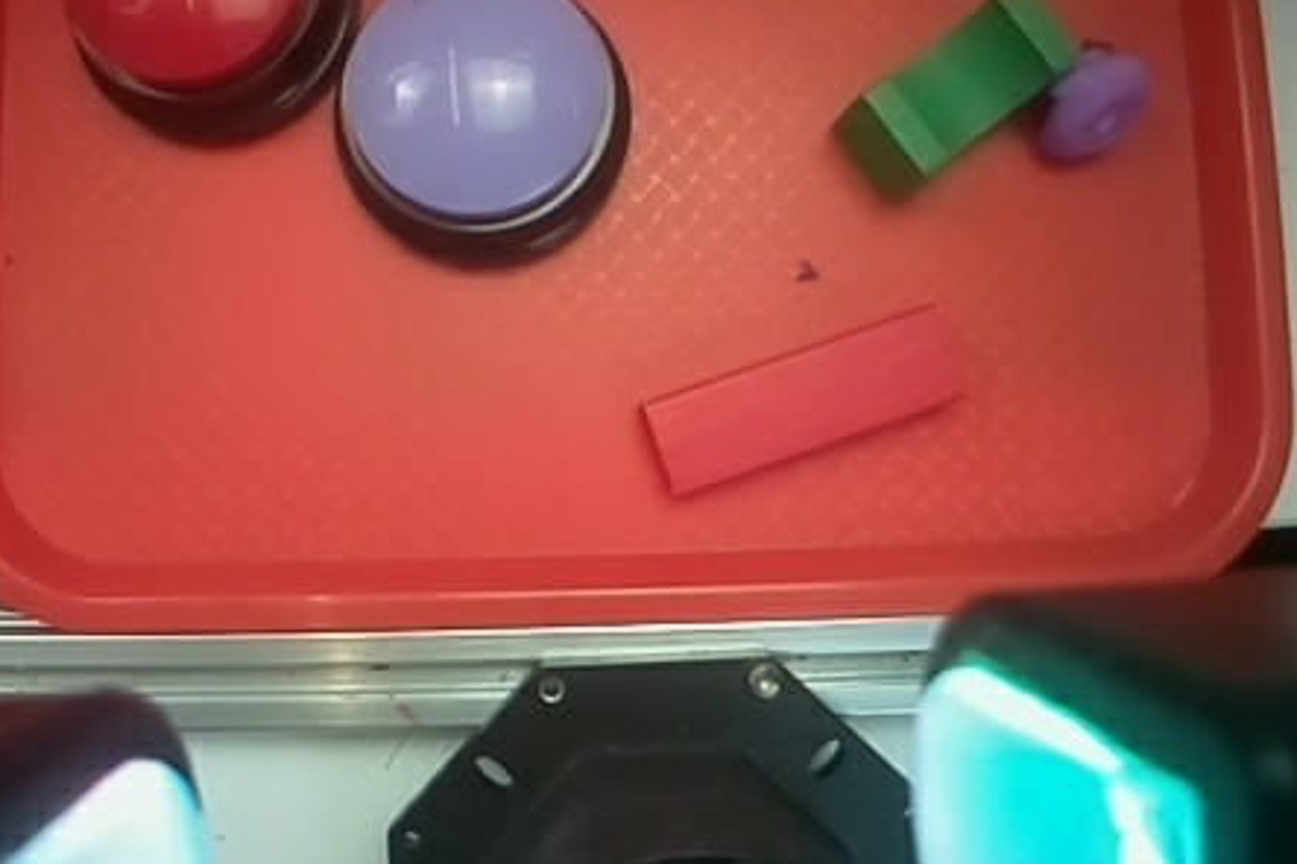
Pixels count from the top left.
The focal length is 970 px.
the small red rectangular block at (800, 399) vs the green block at (952, 86) bigger: small red rectangular block
the lilac-blue button distance from viewpoint (mm): 261
the small red rectangular block at (800, 399) grasp width (mm): 29
the green block at (952, 86) width across (mm): 30
the lilac-blue button at (481, 106) to the red tray at (276, 481) straight line (mm): 125
